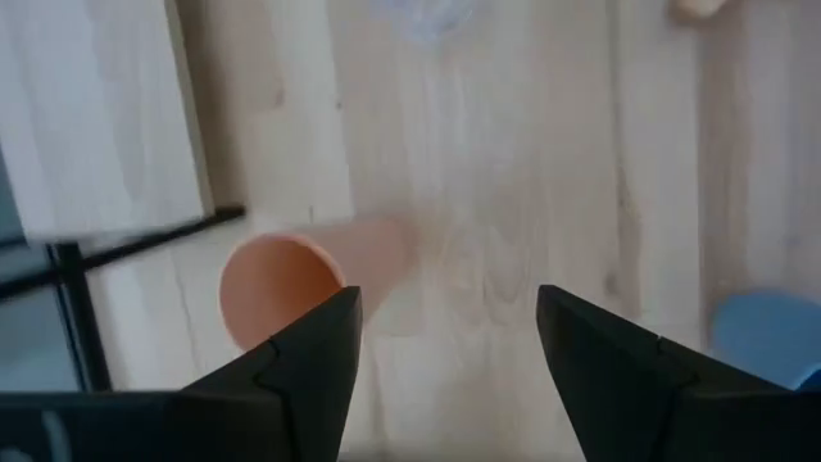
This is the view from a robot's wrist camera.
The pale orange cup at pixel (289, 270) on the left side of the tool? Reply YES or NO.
YES.
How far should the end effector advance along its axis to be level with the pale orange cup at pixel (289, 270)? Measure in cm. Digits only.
11.7
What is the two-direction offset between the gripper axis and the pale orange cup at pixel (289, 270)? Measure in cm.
left: 8.1, down: 4.3
